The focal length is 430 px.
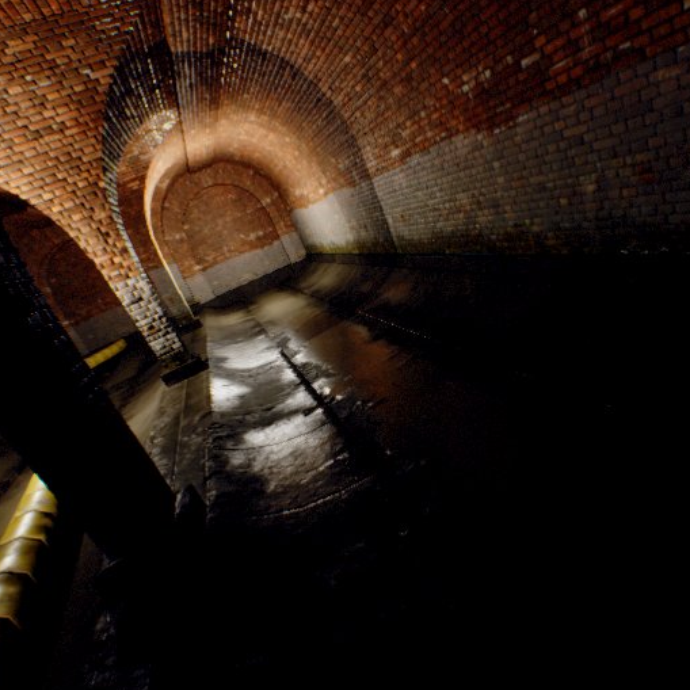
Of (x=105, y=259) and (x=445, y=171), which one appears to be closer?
(x=445, y=171)

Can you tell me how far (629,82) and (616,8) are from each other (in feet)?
1.71

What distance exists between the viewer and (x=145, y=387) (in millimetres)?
9727

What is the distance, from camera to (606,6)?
10.8ft

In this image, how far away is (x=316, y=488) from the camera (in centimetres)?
364

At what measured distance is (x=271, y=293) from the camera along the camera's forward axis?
54.3 ft

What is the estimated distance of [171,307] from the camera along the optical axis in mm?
12075

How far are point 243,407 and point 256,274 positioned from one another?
12524 millimetres

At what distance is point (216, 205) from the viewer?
16718 mm

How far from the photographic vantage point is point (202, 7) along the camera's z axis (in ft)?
17.8

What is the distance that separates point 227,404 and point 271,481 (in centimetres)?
224

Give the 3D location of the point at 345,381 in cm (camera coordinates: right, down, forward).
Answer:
(1, 52, 598)

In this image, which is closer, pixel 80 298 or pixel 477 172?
pixel 477 172

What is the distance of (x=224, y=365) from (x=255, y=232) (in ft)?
34.5

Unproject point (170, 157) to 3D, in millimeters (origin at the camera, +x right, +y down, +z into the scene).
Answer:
(-4590, -4918, 12057)

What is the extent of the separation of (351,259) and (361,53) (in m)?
6.15

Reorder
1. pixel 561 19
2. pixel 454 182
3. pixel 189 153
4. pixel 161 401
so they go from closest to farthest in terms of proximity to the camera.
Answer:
pixel 561 19, pixel 454 182, pixel 161 401, pixel 189 153

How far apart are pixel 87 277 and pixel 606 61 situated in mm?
16979

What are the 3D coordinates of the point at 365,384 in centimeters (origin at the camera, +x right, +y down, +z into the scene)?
(27, 52, 562)

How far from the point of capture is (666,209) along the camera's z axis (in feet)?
11.7

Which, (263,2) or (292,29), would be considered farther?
(292,29)

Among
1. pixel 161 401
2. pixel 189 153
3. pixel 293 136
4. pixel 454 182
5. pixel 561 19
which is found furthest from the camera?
pixel 189 153

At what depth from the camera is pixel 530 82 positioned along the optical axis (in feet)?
14.0
